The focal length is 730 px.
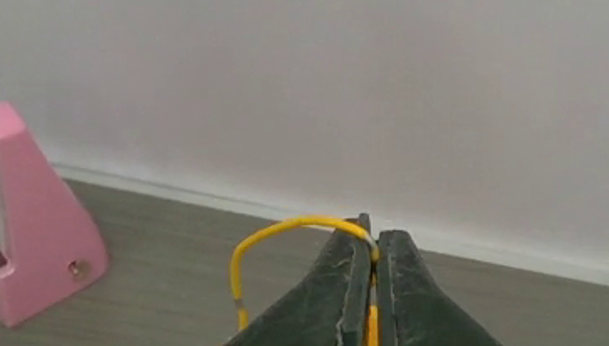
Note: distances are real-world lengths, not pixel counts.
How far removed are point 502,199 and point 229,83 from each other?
301mm

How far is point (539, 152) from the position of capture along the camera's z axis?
682 mm

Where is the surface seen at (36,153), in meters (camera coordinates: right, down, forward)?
(-0.209, -0.016, 0.599)

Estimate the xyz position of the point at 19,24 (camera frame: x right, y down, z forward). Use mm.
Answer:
(-260, -138, 697)

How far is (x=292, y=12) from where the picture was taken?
62.6cm

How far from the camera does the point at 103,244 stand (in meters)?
0.708

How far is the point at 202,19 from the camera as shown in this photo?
0.651 meters

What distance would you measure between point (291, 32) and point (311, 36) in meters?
0.018

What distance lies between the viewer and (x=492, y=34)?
0.601 meters

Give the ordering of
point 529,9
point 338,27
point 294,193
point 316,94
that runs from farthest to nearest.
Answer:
point 294,193, point 316,94, point 338,27, point 529,9

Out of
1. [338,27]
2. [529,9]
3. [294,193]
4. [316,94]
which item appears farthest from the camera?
[294,193]

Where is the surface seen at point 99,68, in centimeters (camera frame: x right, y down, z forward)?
(-19.2, -10.1, 71.6)

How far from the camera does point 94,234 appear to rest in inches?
27.13

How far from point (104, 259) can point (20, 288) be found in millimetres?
80

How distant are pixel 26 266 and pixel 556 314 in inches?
20.14

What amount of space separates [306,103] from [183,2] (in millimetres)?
145

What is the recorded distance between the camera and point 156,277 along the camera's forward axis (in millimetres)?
731

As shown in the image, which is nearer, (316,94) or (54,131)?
(316,94)

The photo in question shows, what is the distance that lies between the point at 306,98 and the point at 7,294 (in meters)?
0.313

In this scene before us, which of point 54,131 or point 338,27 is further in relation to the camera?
point 54,131

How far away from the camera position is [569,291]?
2.484 ft

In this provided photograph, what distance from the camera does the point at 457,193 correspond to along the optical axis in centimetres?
74.5
